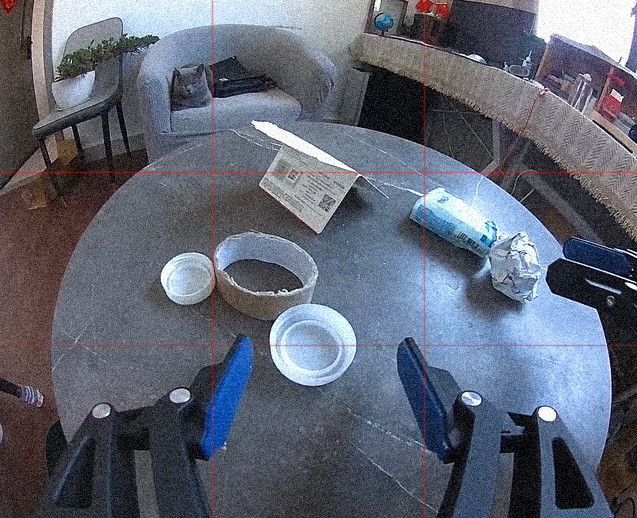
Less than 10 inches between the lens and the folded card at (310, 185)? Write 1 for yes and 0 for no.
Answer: 1
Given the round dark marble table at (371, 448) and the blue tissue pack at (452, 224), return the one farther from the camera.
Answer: blue tissue pack
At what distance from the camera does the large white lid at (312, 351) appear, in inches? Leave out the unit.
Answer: 5.1
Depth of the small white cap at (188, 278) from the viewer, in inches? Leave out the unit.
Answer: 5.8
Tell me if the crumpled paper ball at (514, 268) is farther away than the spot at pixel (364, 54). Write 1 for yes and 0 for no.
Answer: 0
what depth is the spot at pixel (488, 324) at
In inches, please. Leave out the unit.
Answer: 6.2
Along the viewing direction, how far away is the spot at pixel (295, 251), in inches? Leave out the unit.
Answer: 6.0
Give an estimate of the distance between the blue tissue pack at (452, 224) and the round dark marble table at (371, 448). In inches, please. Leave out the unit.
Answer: 6.5
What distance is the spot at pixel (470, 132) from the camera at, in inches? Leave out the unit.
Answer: 49.0
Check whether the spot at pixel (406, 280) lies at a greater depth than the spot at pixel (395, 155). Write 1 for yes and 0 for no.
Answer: 0
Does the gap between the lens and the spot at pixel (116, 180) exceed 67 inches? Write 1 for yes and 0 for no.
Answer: 0
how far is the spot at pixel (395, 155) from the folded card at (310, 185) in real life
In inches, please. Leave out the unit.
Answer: 6.7
